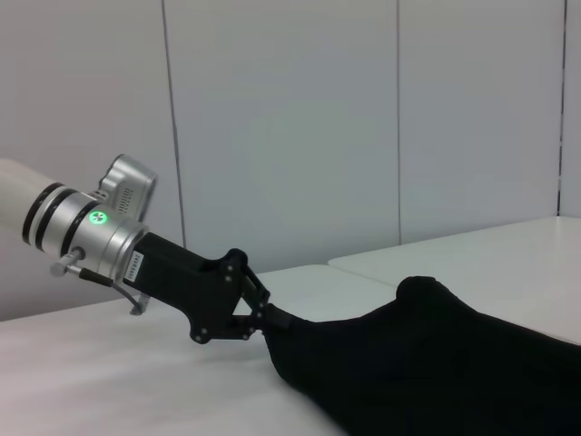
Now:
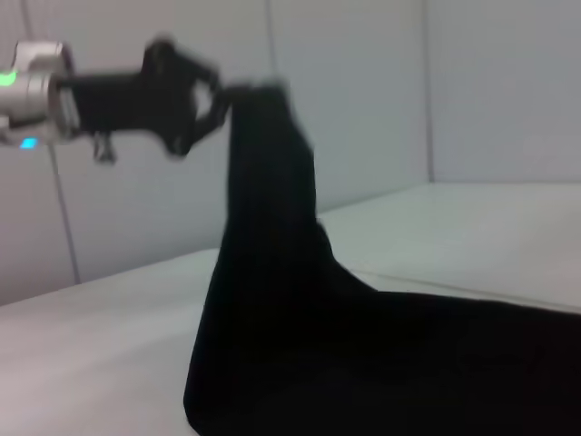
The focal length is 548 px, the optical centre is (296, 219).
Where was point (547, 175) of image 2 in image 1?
out of view
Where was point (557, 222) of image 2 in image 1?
out of view
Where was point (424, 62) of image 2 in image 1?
[559, 81]
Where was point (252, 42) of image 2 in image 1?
[376, 53]
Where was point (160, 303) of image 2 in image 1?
hidden
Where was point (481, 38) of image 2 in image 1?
out of view
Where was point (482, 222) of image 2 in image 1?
out of view
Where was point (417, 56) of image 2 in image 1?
[551, 75]
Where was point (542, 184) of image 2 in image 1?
out of view
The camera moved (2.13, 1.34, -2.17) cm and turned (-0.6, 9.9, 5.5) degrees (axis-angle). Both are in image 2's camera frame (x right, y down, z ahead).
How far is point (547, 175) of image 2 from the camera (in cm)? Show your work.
Same point in image 1: out of view, so can't triangulate
Depth by eye: about 104.9 cm
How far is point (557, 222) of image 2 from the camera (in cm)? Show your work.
Same point in image 1: out of view, so can't triangulate
Depth by eye: about 76.4 cm
